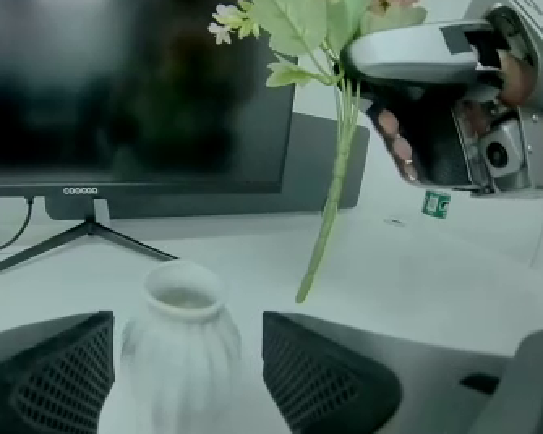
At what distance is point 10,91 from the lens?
145 mm

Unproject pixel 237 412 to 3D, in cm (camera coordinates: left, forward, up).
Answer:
(1.6, 16.1, -14.8)

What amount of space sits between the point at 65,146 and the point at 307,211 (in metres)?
0.557

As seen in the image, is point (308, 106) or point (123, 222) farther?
point (308, 106)

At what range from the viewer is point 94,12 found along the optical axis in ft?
0.554

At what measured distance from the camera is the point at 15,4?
0.357ft

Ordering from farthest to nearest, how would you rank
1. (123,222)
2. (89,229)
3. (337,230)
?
(337,230)
(123,222)
(89,229)

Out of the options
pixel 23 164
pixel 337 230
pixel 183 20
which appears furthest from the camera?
pixel 337 230

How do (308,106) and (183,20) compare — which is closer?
(183,20)

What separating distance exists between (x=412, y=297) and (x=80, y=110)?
523 mm

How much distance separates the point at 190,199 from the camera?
461mm

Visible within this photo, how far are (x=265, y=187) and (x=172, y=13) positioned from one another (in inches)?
10.94

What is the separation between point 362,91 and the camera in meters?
0.148

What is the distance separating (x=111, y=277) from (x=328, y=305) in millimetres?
278

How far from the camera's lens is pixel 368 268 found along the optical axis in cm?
43.7

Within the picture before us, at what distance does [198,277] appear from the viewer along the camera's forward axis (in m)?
0.091

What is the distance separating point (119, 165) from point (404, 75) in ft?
0.956

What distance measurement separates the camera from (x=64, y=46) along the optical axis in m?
0.164

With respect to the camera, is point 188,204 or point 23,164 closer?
point 23,164

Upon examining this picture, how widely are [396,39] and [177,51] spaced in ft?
0.797

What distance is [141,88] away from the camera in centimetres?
23.5

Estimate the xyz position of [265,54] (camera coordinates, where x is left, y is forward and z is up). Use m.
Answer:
(-0.003, 0.309, 0.227)

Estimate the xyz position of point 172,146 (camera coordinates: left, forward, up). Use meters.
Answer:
(0.123, 0.285, 0.091)
